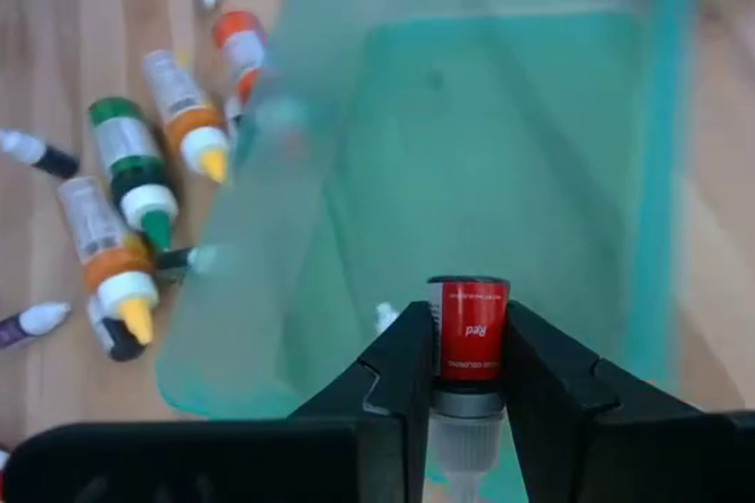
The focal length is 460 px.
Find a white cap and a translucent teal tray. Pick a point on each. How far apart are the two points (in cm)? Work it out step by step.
White cap: at (129, 285), depth ≈ 25.2 cm
Translucent teal tray: at (462, 144), depth ≈ 25.2 cm
Difference across the image ≈ 20.1 cm
Depth difference = 25.2 - 25.2 = 0.0 cm
Total distance = √(difference across the image² + depth difference²) = √(20.1² + 0.0²) = 20.1 cm
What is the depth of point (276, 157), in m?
0.286
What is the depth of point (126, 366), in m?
0.267
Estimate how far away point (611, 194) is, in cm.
22.1
